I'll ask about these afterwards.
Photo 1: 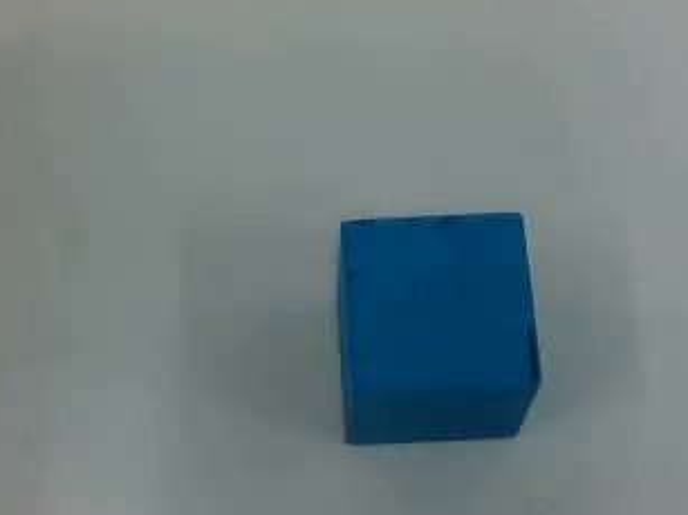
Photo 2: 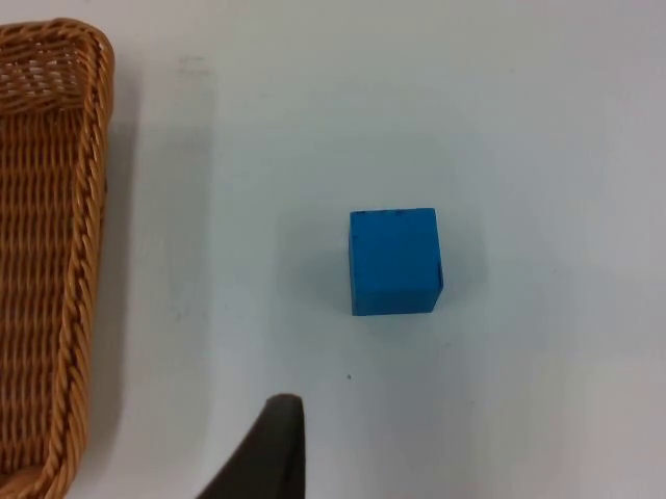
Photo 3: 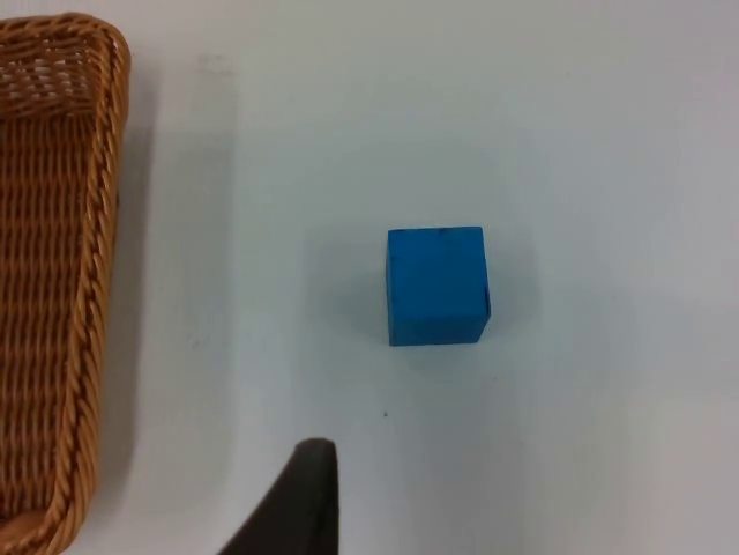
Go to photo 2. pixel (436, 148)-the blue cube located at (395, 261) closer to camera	blue cube located at (395, 261)
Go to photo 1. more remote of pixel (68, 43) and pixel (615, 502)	pixel (68, 43)
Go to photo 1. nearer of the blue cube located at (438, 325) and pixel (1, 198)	blue cube located at (438, 325)
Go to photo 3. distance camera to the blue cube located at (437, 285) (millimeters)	352
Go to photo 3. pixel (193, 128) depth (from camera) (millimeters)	451
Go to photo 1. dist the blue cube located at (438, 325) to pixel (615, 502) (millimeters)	81
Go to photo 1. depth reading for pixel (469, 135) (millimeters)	437
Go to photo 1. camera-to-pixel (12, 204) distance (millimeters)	423
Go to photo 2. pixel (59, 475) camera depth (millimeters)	299
